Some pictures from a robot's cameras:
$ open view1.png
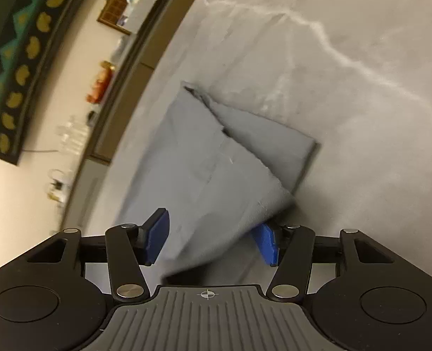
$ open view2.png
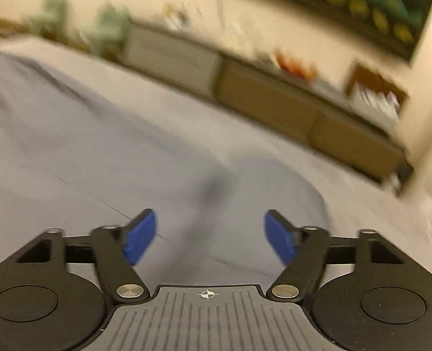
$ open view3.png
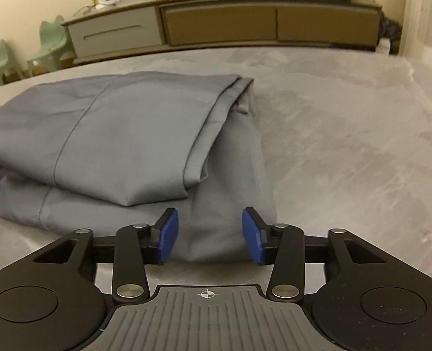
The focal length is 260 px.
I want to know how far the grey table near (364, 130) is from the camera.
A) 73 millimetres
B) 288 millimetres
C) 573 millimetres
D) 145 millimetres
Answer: B
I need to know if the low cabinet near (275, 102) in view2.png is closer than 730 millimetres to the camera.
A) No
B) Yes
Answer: A
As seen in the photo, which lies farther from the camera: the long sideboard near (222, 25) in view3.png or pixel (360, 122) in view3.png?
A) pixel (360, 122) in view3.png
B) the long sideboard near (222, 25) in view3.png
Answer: B
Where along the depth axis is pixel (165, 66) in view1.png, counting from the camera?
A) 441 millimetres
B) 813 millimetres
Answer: A
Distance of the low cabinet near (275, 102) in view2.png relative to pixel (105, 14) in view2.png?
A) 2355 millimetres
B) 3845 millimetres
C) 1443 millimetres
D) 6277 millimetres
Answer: C
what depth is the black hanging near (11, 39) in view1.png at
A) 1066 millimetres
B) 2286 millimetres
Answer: A
